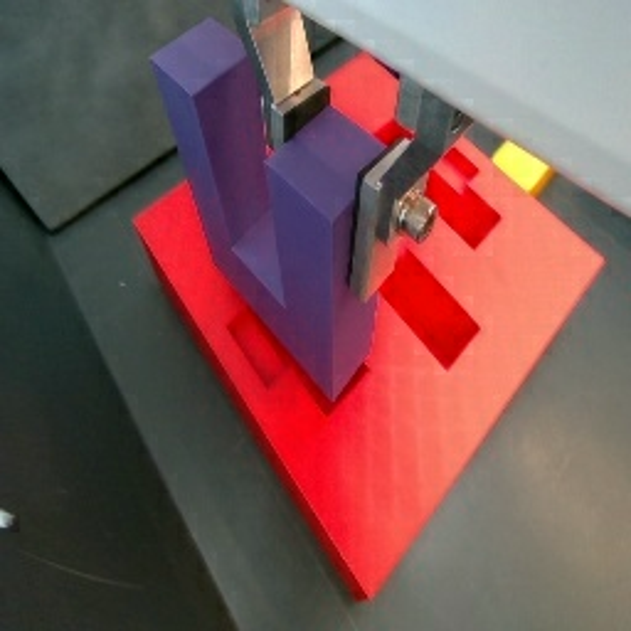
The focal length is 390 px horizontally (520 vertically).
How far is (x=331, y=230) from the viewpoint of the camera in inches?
4.56

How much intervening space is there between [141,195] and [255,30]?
0.268 metres

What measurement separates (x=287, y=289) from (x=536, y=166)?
0.862ft

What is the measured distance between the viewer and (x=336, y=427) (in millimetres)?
212

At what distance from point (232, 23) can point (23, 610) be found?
0.382m

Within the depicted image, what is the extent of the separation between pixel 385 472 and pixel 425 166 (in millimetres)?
132

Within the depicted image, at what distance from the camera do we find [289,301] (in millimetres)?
170

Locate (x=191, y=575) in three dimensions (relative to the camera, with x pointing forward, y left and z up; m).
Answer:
(0.215, 0.066, -0.109)

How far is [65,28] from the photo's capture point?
312mm

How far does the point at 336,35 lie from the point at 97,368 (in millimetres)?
366

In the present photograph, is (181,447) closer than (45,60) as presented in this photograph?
Yes

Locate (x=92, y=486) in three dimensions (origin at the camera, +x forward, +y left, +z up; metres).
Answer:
(0.190, 0.107, -0.063)

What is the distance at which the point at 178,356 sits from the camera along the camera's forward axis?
28.6cm

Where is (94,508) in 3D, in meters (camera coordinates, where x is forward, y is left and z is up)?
(0.182, 0.102, -0.068)

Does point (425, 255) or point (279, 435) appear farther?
point (425, 255)

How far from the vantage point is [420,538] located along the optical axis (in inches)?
9.43

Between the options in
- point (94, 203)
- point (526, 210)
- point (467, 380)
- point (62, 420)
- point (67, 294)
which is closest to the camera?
point (62, 420)

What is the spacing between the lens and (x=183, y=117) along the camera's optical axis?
160 millimetres

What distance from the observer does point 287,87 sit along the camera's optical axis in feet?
0.425

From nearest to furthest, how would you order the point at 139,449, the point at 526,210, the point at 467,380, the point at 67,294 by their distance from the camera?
1. the point at 467,380
2. the point at 139,449
3. the point at 526,210
4. the point at 67,294

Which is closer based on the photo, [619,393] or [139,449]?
[139,449]

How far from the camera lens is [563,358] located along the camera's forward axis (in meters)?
0.289

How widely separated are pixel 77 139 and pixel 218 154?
23.2 centimetres
